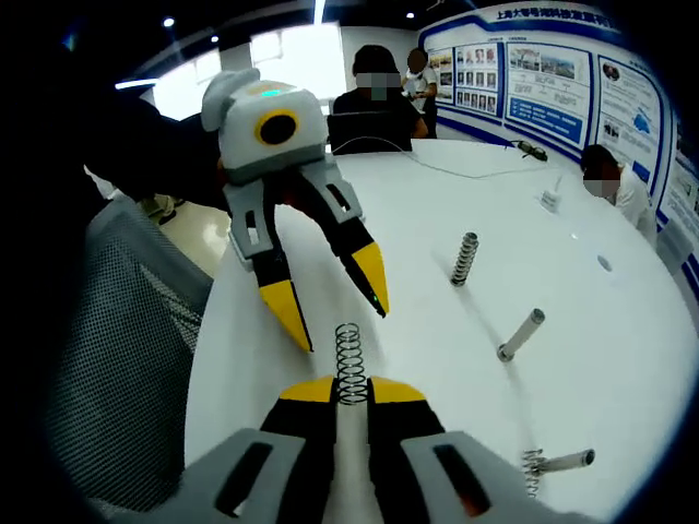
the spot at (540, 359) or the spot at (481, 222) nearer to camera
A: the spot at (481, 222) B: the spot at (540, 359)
B
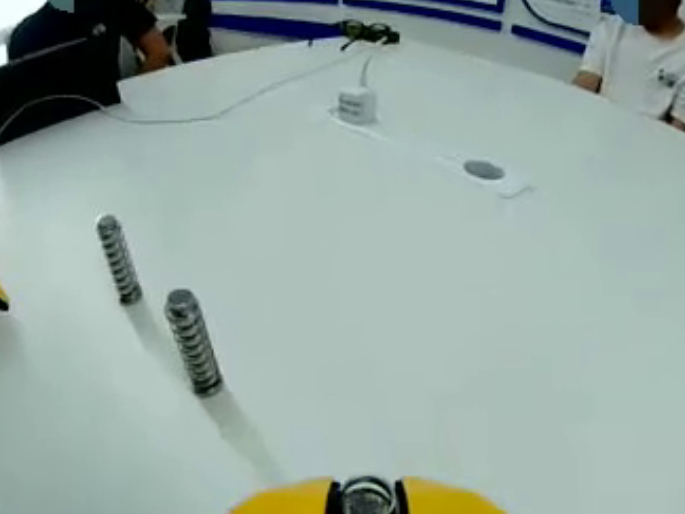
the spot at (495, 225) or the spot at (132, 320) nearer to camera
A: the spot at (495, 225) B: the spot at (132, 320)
B
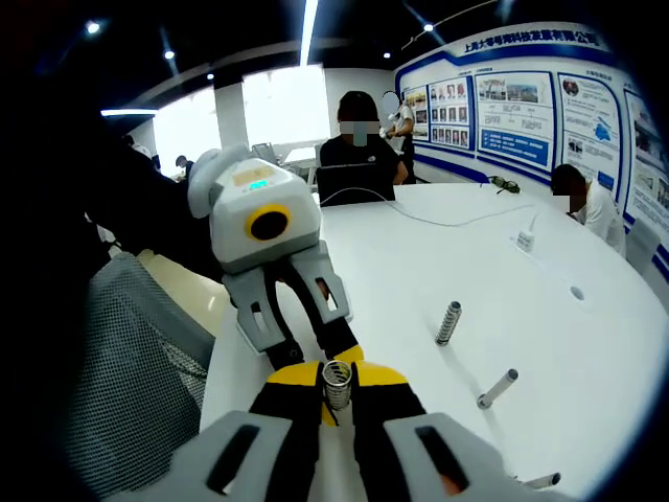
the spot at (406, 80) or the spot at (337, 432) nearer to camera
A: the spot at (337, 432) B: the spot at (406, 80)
A
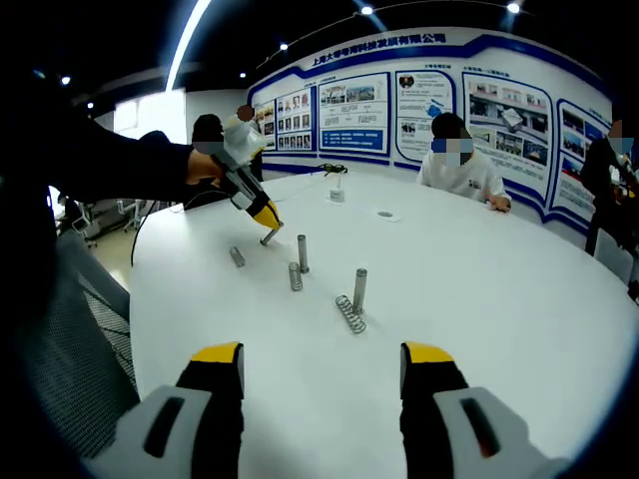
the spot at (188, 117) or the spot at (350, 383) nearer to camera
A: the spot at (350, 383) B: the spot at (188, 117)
A
